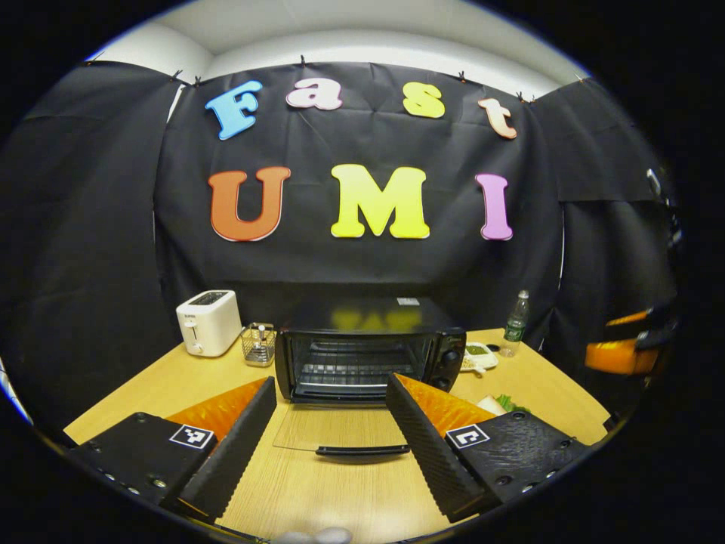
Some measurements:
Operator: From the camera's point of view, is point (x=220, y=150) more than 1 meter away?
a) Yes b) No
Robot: b
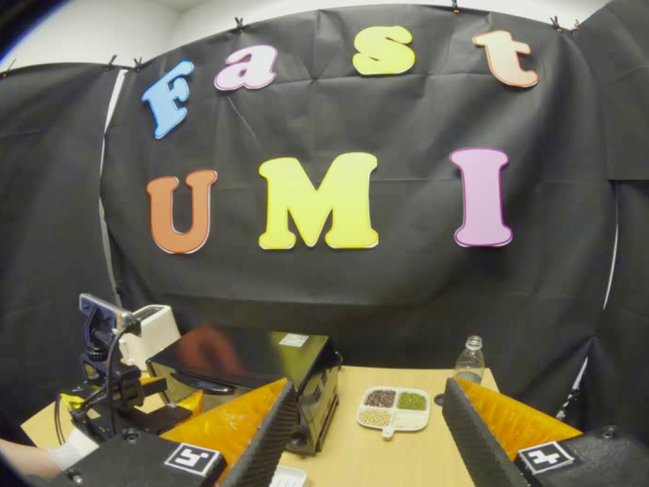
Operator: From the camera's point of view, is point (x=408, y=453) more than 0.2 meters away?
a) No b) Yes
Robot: b
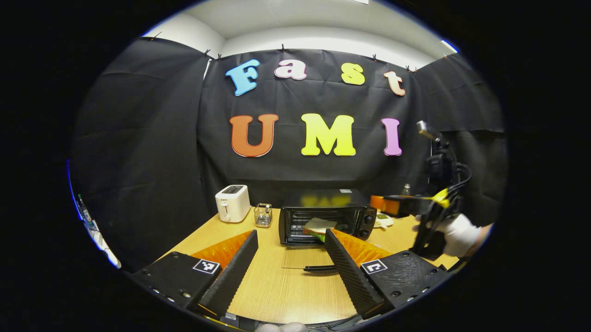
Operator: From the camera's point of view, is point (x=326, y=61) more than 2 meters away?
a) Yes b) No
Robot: b
